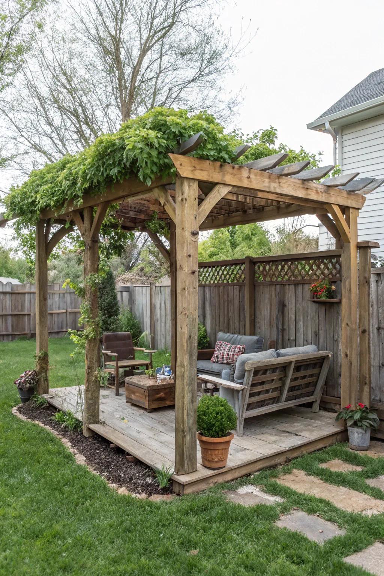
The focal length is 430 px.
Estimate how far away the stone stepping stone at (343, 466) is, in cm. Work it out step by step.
Opposite edges: (319, 464), (362, 469)
Real span ≈ 38.3 cm
Span in pixels = √((362 − 319)² + (469 − 464)²) = 43 px
Depth = focal length × real span / span in pixels = 430 × 38.3 / 43 = 383.0 cm
